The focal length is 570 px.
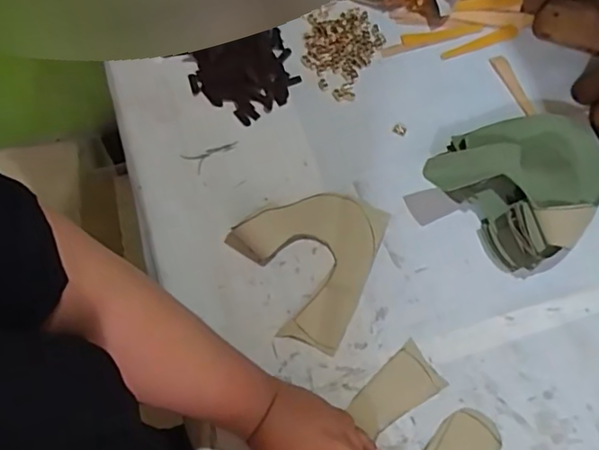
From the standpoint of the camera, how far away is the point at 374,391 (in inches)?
23.51

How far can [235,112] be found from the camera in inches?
29.28

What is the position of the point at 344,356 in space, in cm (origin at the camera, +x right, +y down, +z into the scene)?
(4.9, 14.2, 61.1)

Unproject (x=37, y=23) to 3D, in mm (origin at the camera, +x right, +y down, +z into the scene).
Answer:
(-583, -447, 1254)

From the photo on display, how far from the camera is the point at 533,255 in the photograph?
2.053ft

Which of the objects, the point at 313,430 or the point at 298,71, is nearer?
the point at 313,430

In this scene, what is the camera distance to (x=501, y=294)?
0.64 m

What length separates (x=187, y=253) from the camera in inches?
25.82

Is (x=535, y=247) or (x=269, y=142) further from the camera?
(x=269, y=142)

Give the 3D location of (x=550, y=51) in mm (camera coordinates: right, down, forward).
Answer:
(347, -239, 787)

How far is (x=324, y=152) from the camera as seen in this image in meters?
0.71

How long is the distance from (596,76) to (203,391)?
0.63m

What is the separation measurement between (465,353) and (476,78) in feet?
1.23

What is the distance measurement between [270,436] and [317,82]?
45.9 cm

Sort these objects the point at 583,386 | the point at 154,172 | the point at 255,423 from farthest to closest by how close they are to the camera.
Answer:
the point at 154,172 → the point at 583,386 → the point at 255,423

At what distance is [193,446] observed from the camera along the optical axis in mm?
551

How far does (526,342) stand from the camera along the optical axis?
2.043ft

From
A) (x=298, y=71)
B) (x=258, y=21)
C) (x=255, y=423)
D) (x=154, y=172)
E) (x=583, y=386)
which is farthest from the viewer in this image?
(x=258, y=21)

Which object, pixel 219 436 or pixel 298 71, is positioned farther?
pixel 298 71

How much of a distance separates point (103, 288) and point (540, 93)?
62.1cm

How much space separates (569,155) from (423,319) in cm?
25.4

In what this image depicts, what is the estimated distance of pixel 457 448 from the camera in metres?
0.57

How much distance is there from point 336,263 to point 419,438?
0.20 metres
